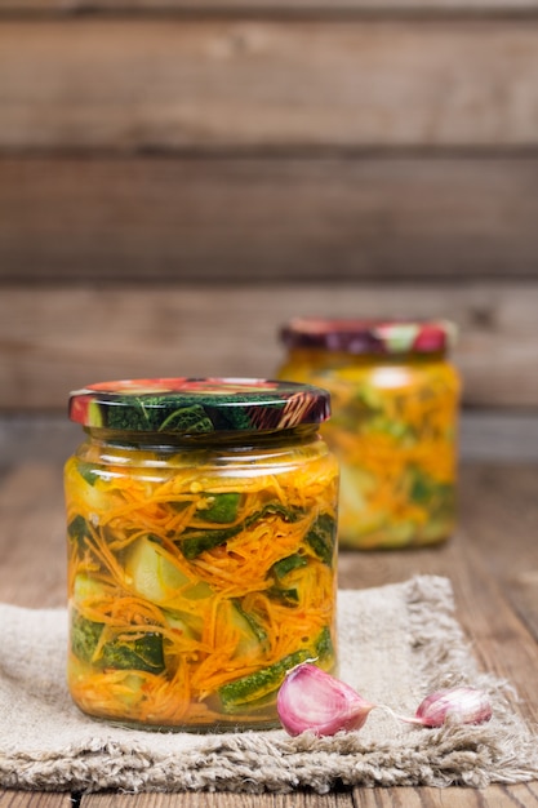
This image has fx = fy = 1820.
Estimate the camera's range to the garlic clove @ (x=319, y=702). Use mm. 577 mm.
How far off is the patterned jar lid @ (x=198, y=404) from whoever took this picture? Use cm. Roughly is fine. 57 cm.
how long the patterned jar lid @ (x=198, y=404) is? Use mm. 84 mm.
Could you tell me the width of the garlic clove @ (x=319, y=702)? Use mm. 19 mm.
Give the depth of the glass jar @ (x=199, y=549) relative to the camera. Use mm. 576 mm.
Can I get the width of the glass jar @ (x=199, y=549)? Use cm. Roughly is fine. 9 cm.
